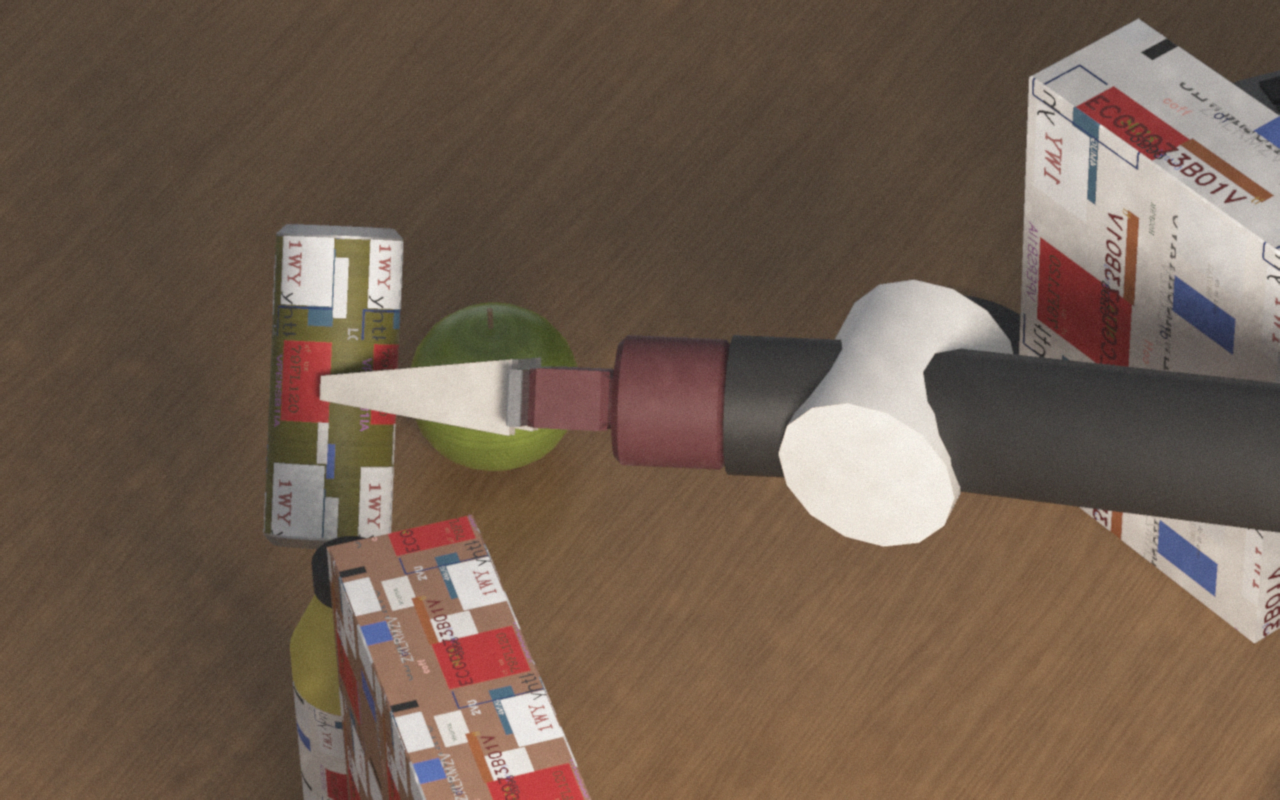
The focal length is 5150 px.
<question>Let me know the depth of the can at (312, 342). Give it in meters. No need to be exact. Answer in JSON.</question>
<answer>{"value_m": 2.1}</answer>
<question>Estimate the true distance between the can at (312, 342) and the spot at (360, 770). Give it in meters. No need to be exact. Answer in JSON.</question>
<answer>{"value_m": 0.2}</answer>
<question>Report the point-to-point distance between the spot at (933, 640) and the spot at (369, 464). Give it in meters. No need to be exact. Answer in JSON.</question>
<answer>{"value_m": 0.3}</answer>
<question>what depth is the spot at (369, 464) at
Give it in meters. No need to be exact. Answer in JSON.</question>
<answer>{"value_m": 2.1}</answer>
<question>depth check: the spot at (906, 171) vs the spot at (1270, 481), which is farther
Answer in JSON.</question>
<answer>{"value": "spot at (906, 171)"}</answer>
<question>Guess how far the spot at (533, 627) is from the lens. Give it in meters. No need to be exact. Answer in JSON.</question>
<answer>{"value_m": 2.2}</answer>
